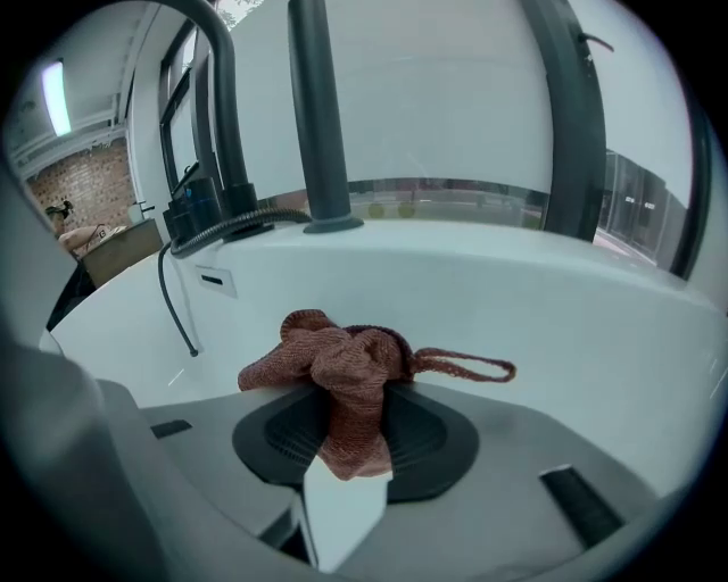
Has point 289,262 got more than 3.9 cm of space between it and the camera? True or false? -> True
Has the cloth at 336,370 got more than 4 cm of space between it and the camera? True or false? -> True
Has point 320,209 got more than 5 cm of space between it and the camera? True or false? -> True
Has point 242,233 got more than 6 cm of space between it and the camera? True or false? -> True
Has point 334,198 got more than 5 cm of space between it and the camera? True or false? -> True
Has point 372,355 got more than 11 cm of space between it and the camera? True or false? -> False
